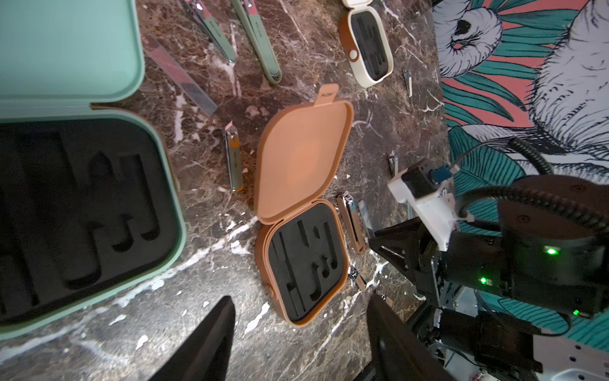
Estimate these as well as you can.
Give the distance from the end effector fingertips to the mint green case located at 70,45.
17.7 centimetres.
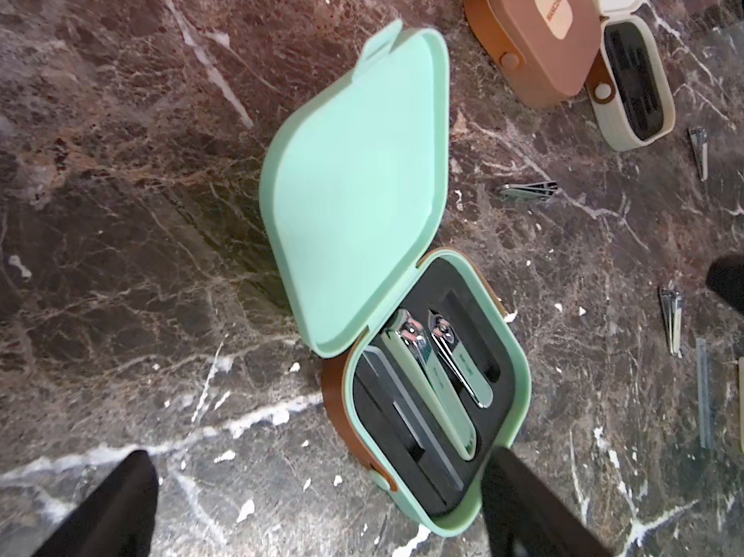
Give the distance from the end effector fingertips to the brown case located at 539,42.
30.7 centimetres.
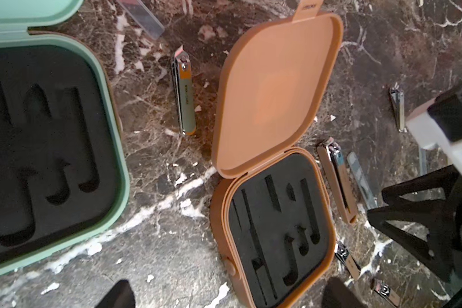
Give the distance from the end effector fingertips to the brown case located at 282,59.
13.1 centimetres.
